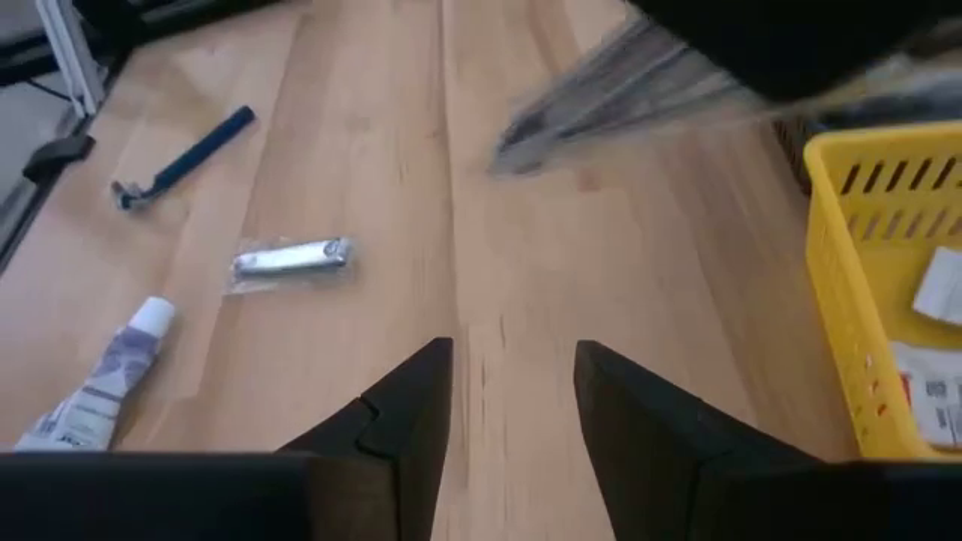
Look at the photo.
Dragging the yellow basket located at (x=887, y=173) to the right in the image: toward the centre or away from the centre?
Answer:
away from the centre
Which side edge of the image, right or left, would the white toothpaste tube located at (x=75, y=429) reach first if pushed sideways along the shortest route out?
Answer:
left
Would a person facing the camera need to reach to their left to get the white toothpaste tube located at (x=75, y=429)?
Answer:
no
